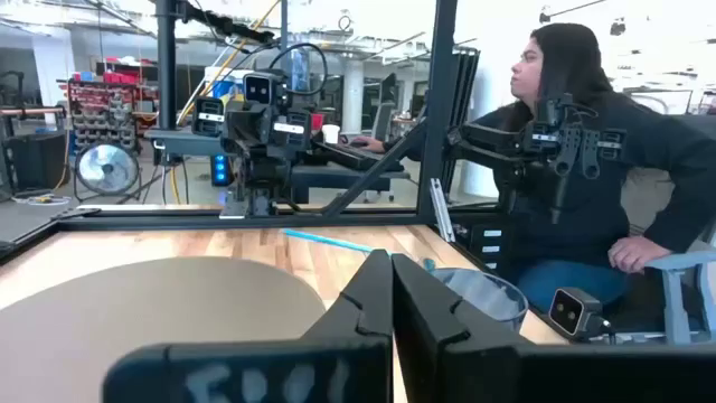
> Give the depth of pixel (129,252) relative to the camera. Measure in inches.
19 in.
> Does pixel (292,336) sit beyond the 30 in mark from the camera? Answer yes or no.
No.
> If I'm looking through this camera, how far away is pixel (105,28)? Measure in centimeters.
292 cm.
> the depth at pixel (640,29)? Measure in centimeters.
292 cm.
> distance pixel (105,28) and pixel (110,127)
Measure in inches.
32 in.
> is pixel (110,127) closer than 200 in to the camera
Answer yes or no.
Yes.
